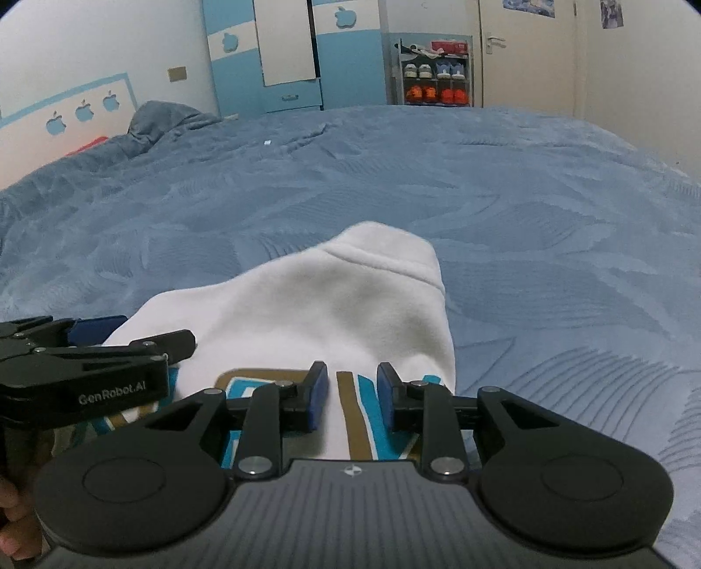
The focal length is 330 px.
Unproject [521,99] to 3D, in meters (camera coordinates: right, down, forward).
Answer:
(1.682, -2.048, 2.496)

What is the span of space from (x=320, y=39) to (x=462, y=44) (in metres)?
1.380

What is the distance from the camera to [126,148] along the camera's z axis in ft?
3.320

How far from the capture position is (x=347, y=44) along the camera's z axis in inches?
74.97

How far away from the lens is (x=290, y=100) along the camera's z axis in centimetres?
221.4

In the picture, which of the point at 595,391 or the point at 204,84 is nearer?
the point at 595,391

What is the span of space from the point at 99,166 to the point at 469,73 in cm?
301.9

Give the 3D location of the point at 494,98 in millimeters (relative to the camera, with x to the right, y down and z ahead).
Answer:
(1398, -2020, 2552)

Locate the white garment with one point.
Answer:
(316, 307)

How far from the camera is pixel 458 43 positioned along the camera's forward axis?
223.1cm

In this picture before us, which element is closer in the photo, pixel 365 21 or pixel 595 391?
pixel 595 391

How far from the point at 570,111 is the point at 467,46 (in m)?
1.268

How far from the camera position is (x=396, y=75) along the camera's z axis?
245.8 centimetres

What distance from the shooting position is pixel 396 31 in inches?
88.02

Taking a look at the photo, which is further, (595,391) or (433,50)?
(433,50)

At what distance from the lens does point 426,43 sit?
2281mm

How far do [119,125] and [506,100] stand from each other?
10.738ft

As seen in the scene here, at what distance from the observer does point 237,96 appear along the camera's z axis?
7.238 ft
